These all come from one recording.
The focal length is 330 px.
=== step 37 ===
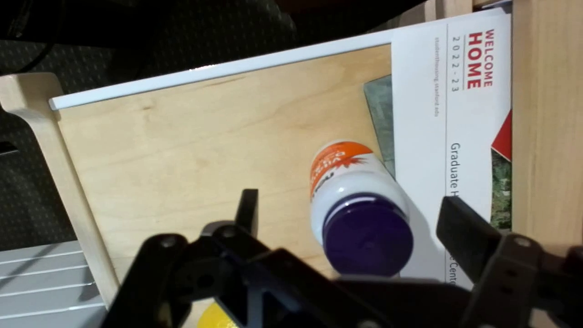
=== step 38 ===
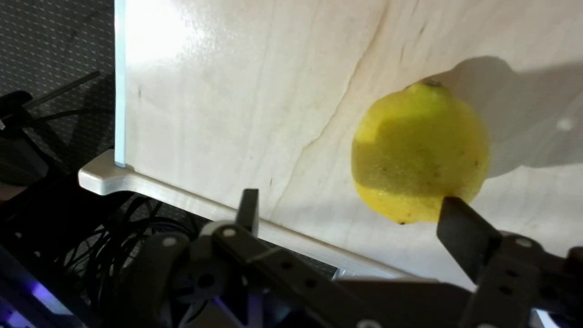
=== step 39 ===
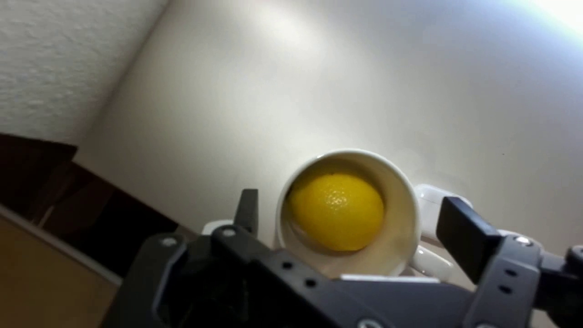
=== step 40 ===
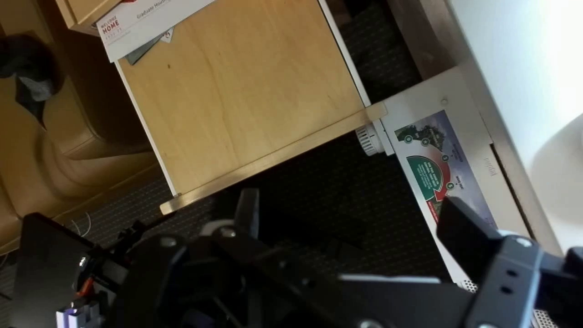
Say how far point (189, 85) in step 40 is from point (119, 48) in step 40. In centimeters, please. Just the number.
13.6
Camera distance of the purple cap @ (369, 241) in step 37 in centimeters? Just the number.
15.5
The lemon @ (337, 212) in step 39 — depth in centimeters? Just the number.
22.6
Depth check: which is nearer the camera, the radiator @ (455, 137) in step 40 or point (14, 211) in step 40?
radiator @ (455, 137) in step 40
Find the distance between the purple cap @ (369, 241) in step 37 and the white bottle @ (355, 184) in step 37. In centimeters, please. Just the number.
3.0
